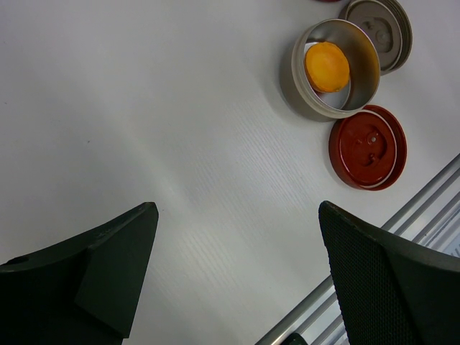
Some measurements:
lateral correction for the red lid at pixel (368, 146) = Right: 0.18 m.
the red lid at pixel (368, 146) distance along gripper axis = 0.20 m.
